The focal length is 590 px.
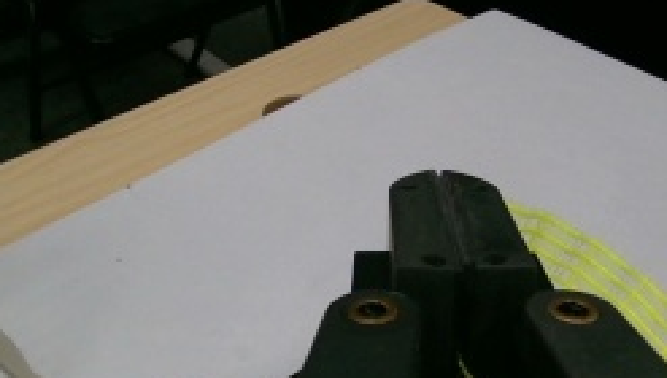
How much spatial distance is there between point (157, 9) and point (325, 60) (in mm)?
654

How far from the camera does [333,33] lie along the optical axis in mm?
570

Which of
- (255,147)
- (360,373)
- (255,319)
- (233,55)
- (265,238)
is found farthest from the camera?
(233,55)

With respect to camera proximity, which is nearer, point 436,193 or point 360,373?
point 360,373

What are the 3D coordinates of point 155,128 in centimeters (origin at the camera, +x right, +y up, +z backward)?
(-12.9, 4.4, -45.1)

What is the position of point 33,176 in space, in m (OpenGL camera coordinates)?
(-0.195, 0.007, -0.410)

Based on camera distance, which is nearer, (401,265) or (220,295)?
(401,265)

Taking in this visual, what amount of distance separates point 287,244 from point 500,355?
25.7cm

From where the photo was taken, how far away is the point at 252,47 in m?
1.804

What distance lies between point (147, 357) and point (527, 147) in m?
0.282

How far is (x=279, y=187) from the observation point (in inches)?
14.57

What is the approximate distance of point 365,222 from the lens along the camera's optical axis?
0.349 metres

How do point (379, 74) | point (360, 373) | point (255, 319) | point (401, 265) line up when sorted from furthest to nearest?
1. point (379, 74)
2. point (255, 319)
3. point (401, 265)
4. point (360, 373)

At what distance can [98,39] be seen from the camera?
3.356 ft

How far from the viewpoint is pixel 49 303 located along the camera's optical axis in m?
0.303

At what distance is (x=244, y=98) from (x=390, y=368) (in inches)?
17.18

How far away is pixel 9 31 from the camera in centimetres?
187.6

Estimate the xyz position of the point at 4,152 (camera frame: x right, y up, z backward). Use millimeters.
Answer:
(-755, 81, -1449)

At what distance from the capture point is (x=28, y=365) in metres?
0.251

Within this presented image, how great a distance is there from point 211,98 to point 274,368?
0.268 m

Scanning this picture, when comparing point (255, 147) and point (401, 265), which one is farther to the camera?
point (255, 147)

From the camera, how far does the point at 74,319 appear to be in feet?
0.969

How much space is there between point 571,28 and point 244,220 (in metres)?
1.068
